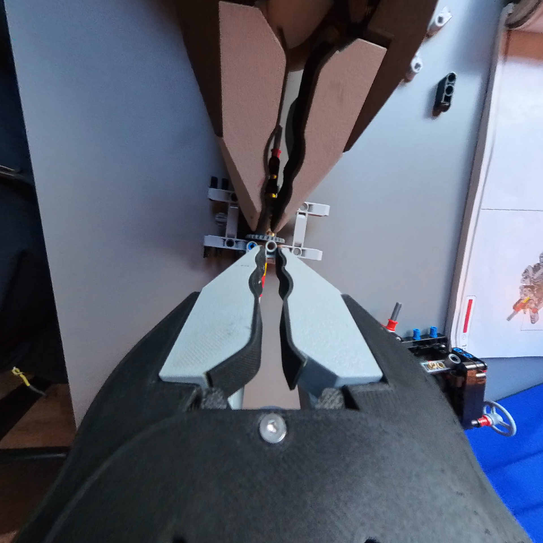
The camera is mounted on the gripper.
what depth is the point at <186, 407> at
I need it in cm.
Roughly 5.7cm

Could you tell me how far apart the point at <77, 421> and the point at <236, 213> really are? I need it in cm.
Roughly 22.5cm

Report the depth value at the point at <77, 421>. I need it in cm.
Roughly 19.6cm

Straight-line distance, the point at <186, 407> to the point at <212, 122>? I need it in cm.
Roughly 10.6cm

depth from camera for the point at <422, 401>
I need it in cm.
Roughly 5.9cm

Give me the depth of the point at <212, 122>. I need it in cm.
Roughly 9.8cm

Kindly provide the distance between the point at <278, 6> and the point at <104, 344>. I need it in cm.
Roughly 23.5cm

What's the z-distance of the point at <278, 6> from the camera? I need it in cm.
Roughly 8.9cm

